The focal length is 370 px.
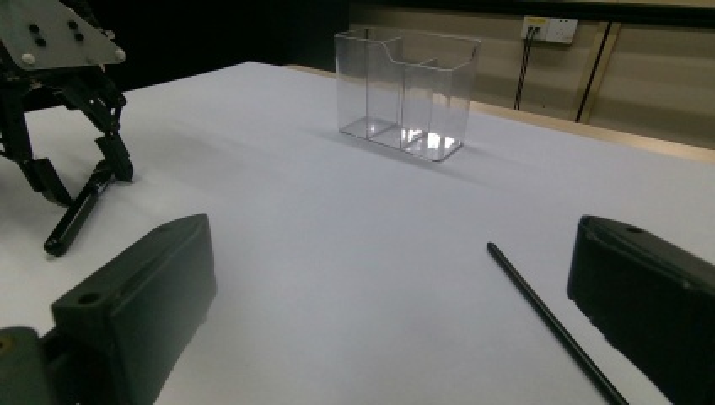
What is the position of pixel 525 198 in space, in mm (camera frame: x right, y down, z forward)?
(134, -2, 291)

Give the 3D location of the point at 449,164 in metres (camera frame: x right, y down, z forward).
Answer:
(0.086, -0.034, 0.340)

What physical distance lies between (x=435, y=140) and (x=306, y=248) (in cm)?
16.3

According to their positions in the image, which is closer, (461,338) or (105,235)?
(461,338)

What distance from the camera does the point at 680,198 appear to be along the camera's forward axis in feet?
0.94

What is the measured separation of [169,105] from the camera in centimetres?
48.9

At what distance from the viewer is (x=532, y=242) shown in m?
0.25

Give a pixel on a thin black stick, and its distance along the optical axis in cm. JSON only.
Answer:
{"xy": [548, 321], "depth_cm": 18.9}

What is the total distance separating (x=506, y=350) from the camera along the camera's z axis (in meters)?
0.18

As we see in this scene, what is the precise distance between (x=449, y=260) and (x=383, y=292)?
0.05m

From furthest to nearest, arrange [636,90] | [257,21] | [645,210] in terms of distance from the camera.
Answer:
[636,90] > [257,21] > [645,210]

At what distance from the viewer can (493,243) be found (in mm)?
239

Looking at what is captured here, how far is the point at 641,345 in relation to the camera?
0.241ft

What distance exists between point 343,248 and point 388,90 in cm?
17.0

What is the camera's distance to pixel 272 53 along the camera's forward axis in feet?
3.75

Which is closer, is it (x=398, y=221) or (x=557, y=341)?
(x=557, y=341)

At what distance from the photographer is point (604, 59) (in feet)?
3.99

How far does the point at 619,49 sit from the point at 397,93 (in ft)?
4.08
